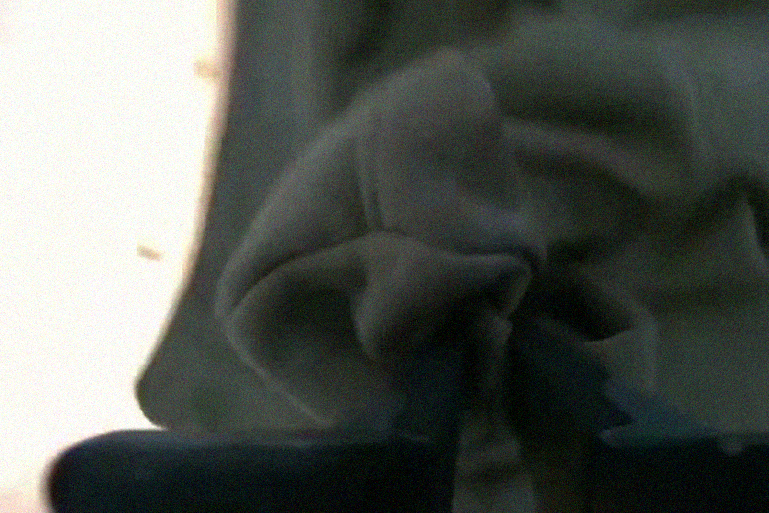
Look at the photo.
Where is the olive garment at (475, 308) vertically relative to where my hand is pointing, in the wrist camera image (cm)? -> Looks like 1.4 centimetres up.
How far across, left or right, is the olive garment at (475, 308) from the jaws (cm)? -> From here, 0.2 centimetres left.
